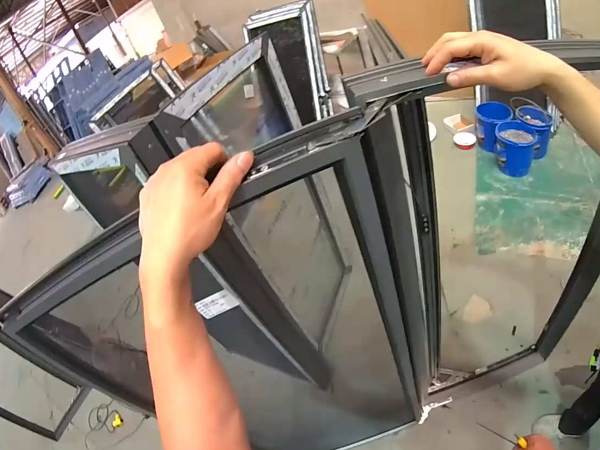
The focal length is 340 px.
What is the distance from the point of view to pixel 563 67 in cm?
26.0

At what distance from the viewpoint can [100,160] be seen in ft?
2.166

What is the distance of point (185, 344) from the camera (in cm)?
29.2

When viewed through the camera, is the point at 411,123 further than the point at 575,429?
No

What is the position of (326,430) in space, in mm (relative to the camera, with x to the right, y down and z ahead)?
(99, 878, 1246)

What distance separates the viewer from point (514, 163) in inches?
71.47

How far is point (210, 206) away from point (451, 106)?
277.2 cm

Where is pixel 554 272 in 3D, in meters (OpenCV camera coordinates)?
(1.373, 0.216, 1.419)

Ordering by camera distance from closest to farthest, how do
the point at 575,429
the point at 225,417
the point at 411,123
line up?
the point at 225,417 → the point at 411,123 → the point at 575,429

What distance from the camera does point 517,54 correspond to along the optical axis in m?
0.268

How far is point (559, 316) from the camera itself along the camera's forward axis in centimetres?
90.2

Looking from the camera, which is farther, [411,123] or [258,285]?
[258,285]

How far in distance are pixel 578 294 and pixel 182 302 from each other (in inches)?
43.52

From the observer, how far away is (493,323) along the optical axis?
134.9cm

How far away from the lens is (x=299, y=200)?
1.335 metres

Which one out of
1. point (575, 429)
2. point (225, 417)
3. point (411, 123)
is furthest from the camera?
point (575, 429)

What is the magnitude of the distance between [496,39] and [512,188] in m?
2.028

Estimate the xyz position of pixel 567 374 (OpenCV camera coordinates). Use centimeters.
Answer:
(121.3, 64.3, 104.5)

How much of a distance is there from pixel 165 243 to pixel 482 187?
2.138 meters

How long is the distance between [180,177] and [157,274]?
9.1 centimetres

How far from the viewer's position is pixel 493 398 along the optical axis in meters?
1.133

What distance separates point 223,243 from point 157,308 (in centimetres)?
61.2
